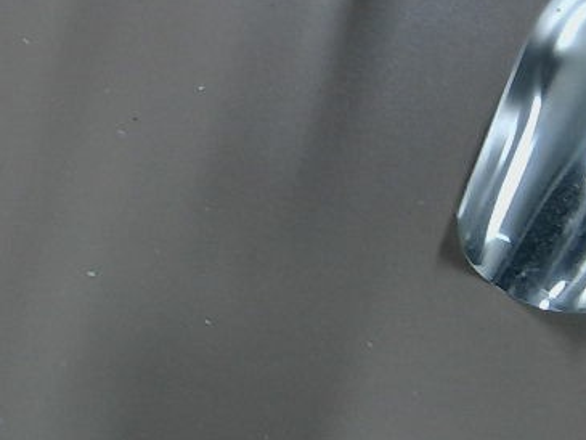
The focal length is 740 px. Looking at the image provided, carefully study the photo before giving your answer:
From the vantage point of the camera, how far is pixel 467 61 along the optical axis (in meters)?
0.331

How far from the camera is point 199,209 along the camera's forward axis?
1.078ft

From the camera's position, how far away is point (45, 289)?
327 millimetres

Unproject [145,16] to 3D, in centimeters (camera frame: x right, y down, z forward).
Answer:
(-6.8, -9.4, 33.7)

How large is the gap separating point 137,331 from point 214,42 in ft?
0.441

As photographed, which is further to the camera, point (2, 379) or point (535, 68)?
point (2, 379)

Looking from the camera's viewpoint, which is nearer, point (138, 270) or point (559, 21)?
point (559, 21)

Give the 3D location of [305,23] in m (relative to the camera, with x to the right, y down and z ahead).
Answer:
(0.006, -0.089, 0.334)

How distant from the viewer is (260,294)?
324 mm

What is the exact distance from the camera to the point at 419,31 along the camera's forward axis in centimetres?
33.2

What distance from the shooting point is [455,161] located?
0.327m

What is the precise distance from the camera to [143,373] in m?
0.323

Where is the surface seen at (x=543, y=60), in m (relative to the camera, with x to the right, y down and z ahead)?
(0.100, -0.064, 0.302)

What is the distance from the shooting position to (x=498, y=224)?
30.9 centimetres

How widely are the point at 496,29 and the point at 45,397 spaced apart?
0.256 m

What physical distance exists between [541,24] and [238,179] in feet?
0.460

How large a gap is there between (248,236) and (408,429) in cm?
10.5

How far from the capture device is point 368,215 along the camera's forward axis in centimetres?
32.6

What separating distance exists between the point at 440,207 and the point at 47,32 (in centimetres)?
19.7

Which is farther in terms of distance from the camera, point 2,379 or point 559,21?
point 2,379

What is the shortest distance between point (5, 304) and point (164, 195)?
86mm
